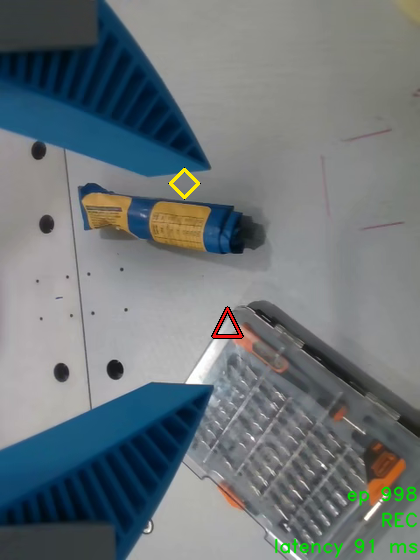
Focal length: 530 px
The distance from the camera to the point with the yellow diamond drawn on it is 44 cm.
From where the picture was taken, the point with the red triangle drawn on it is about 41 cm away.
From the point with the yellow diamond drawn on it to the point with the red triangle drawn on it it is 12 cm.
